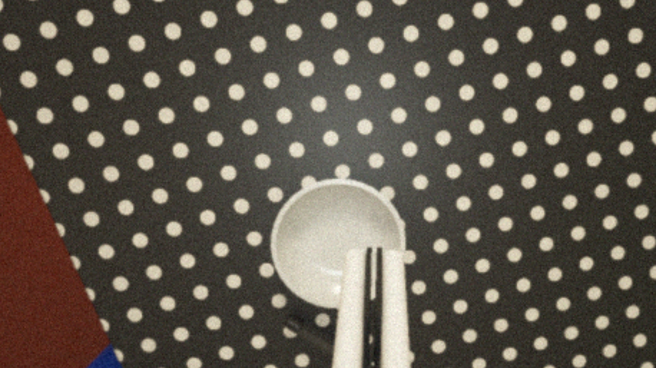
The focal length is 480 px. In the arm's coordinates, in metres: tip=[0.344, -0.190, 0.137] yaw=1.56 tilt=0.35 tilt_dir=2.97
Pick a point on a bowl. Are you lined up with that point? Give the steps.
Bowl: at (330, 234)
Where the gripper would land: (358, 165)
Gap right in the image ≈ -0.018 m
Gap up in the image ≈ -0.045 m
Image right, in the arm's axes = (cos(yaw), sin(yaw)) = (cos(1.56), sin(1.56)) = (0.011, 1.000)
Image up, in the arm's axes = (-sin(yaw), cos(yaw)) = (-1.000, 0.011)
Move = gap right · image right + gap up · image up = -0.018 · (0.011, 1.000) + (-0.045) · (-1.000, 0.011) = (0.045, -0.018) m
Goal = tip + move = (0.344, -0.190) + (0.045, -0.018) = (0.389, -0.208) m
Length of the move = √(0.045² + (-0.018)²) = 0.048 m
Lined up (within 0.02 m)? 0.048 ≥ 0.02, so no
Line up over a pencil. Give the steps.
Pencil: at (317, 338)
Where the gripper would land: (358, 165)
Gap right in the image ≈ -0.025 m
Gap up in the image ≈ -0.114 m
Image right, in the arm's axes = (cos(yaw), sin(yaw)) = (cos(1.56), sin(1.56)) = (0.011, 1.000)
Image up, in the arm's axes = (-sin(yaw), cos(yaw)) = (-1.000, 0.011)
Move = gap right · image right + gap up · image up = -0.025 · (0.011, 1.000) + (-0.114) · (-1.000, 0.011) = (0.114, -0.026) m
Goal = tip + move = (0.344, -0.190) + (0.114, -0.026) = (0.458, -0.216) m
Length of the move = √(0.114² + (-0.026)²) = 0.117 m
Lined up before moving (within 0.02 m)? 0.117 ≥ 0.02, so no
